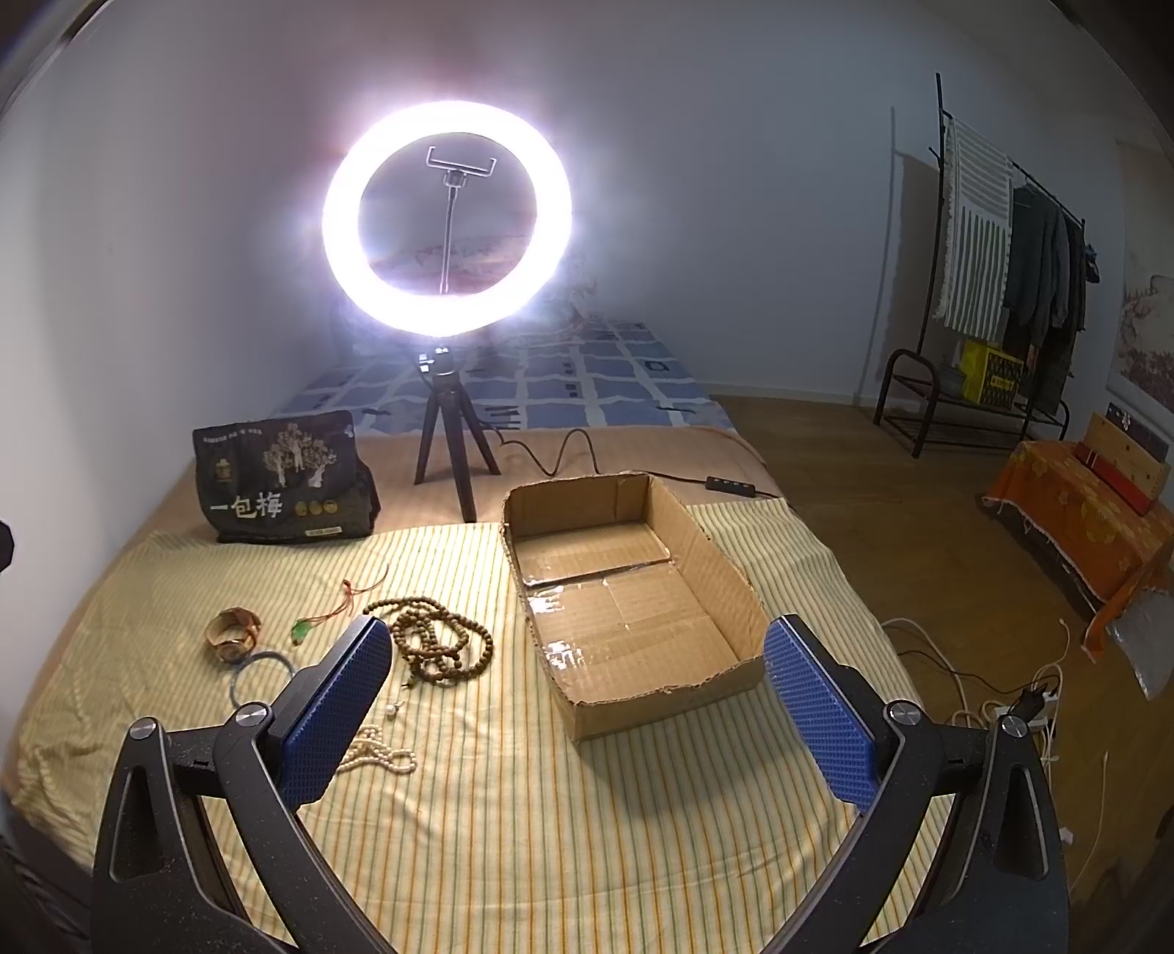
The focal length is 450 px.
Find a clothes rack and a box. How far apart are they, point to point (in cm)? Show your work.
Clothes rack: at (923, 428), depth ≈ 137.1 cm
Box: at (646, 624), depth ≈ 38.5 cm
Gap across the image ≈ 133.0 cm
Depth gap = 137.1 − 38.5 = 98.6 cm
Straight-line distance = √(gap across the image² + depth gap²) = √(133.0² + 98.6²) = 165.6 cm
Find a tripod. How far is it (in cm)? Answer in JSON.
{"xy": [446, 392], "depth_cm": 49.4}
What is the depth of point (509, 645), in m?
0.364
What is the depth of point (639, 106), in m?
1.222
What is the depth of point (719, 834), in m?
0.223
